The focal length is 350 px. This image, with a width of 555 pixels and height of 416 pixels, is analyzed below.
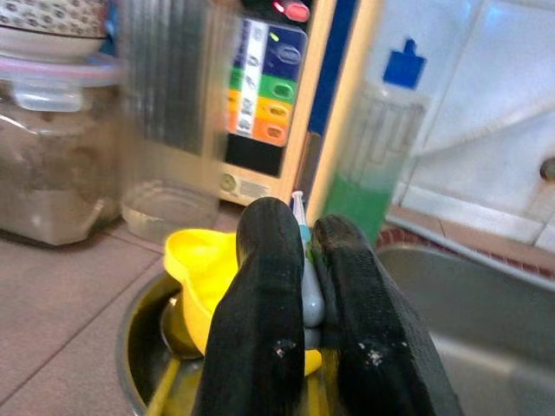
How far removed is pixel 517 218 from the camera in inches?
18.78

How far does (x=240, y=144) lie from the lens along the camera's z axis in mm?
336

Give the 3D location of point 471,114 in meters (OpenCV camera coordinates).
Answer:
(0.243, -0.117, 0.439)

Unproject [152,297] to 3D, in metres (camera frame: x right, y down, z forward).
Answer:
(-0.082, 0.059, 0.226)

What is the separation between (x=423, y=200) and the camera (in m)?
0.497

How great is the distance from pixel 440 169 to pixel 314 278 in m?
0.454

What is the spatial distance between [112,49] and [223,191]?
0.160m

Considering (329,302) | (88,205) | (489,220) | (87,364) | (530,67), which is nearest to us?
(329,302)

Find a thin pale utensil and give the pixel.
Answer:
[305,276]

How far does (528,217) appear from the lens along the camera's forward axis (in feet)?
1.553

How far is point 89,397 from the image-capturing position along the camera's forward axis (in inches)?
7.52

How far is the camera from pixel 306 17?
277mm

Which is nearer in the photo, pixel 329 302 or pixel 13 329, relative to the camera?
pixel 329 302

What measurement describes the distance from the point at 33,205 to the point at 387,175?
0.286 metres

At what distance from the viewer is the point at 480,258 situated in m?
0.423

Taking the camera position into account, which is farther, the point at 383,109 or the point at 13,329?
the point at 383,109

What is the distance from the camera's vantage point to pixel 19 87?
0.747 ft

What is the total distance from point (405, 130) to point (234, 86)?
0.154m
